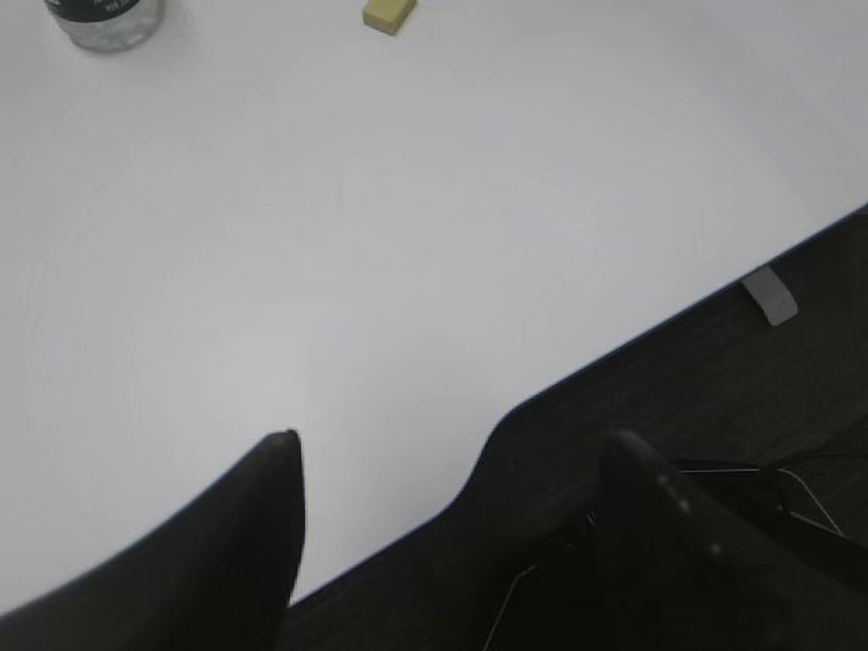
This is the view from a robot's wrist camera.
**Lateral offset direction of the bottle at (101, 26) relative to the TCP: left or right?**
left

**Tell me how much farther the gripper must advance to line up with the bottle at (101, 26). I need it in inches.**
12.0

